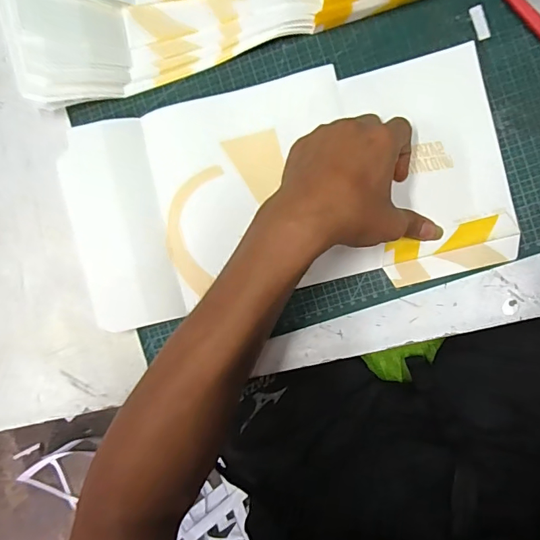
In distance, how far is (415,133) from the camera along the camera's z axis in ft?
1.15

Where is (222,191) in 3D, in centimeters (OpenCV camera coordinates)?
(-3.4, -6.6, 39.6)

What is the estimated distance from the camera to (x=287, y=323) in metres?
0.38

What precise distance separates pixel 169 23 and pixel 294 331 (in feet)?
0.91

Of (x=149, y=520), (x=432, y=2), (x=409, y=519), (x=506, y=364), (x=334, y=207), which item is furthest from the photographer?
(x=506, y=364)

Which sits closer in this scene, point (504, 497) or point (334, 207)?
point (334, 207)

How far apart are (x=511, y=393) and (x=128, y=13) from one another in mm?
501

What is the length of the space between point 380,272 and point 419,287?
35mm

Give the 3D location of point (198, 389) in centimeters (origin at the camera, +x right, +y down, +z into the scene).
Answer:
(-4.0, 7.5, 29.1)

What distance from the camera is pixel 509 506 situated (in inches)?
14.62

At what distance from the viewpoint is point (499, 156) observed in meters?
0.33

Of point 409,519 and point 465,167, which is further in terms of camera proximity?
point 409,519

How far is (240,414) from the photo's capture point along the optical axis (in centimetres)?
48.3

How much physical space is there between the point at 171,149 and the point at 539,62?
31.5cm

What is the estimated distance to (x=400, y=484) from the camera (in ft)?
1.34

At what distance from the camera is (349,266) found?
364 mm

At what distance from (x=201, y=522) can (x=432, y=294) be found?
40.26 inches

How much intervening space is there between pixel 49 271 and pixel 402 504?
15.24 inches

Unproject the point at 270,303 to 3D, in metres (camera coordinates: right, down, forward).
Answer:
(0.004, 0.022, 0.283)

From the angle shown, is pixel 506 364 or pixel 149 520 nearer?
pixel 149 520

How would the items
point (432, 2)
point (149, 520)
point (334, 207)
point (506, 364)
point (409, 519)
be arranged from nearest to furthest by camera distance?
point (334, 207) → point (149, 520) → point (432, 2) → point (409, 519) → point (506, 364)

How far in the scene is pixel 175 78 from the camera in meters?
0.41

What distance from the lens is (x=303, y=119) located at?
1.235ft
